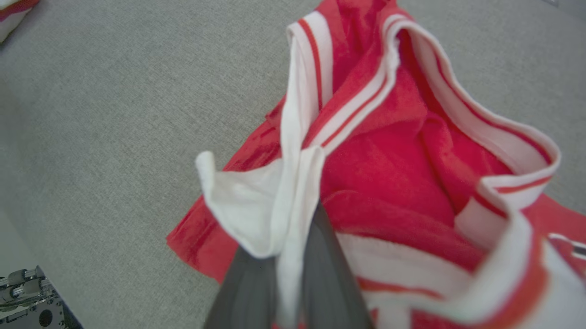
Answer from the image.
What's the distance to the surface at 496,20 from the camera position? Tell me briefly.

It's roughly 19.2 centimetres from the lens.

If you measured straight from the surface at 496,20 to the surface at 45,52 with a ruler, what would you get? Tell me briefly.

I'd say 41.3 centimetres.

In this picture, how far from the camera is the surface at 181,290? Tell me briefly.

About 13.7 centimetres from the camera.

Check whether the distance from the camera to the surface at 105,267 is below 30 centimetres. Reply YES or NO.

YES

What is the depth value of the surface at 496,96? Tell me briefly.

Close to 16.3 centimetres.

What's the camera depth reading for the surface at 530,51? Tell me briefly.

Roughly 18.1 centimetres from the viewpoint.

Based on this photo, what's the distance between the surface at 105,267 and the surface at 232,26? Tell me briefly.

It's about 20.4 centimetres.

